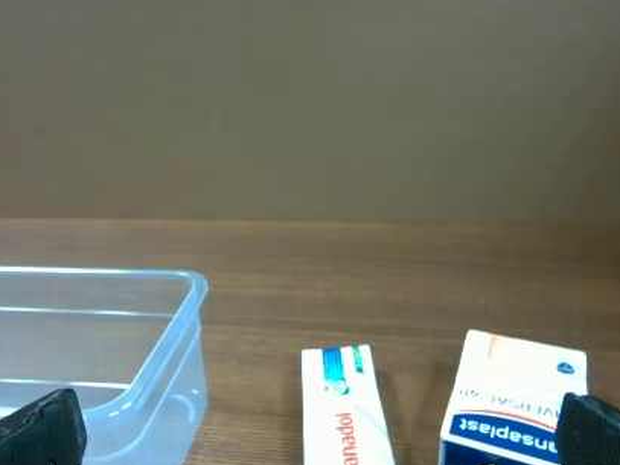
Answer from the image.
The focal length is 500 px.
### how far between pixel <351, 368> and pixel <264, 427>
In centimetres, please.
About 7.2 centimetres, straight-line.

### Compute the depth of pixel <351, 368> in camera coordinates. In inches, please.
Depth: 14.0 inches.

